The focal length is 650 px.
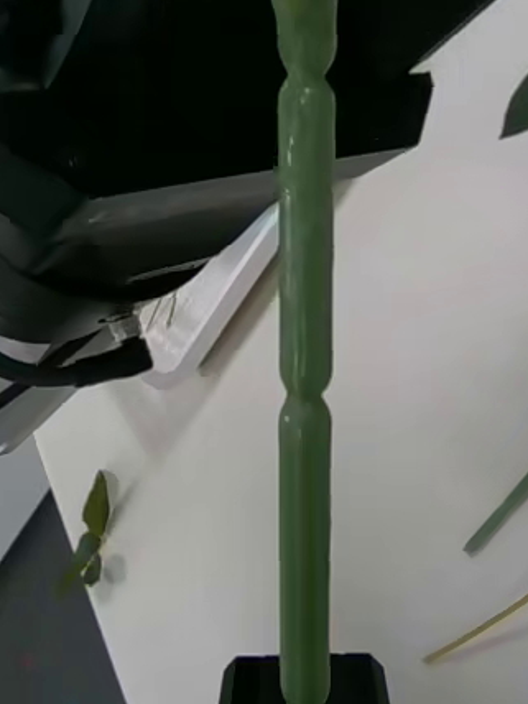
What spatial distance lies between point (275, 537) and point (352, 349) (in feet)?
0.51

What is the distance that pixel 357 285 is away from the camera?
21.69 inches

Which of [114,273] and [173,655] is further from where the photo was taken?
[173,655]

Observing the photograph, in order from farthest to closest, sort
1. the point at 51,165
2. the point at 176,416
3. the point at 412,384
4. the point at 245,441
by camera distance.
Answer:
the point at 176,416, the point at 245,441, the point at 412,384, the point at 51,165

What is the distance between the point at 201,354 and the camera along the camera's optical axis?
2.137 feet

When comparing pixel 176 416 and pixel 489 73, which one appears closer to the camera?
pixel 489 73

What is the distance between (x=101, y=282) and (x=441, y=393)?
0.30 metres

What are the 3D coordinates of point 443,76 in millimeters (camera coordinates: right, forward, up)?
(172, 611, 265)

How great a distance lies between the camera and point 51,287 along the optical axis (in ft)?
0.58

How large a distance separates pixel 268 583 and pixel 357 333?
0.665ft

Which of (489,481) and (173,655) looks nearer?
(489,481)

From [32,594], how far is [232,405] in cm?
208.2

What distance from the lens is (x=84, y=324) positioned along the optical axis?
0.663 feet

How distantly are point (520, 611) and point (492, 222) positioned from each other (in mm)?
273

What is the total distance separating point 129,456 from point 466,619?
445mm

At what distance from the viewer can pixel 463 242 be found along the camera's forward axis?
478mm

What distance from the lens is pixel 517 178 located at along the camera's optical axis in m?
0.47

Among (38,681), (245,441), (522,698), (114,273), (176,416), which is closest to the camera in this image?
(114,273)

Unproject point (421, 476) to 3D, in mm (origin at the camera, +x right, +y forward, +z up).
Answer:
(99, 403, -78)

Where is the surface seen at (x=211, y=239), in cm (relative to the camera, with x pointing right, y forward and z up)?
(-1.4, 16.9, 2.9)

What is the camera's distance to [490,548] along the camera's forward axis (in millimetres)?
344

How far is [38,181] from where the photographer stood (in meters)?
0.11

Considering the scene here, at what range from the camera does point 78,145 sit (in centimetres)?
11.4
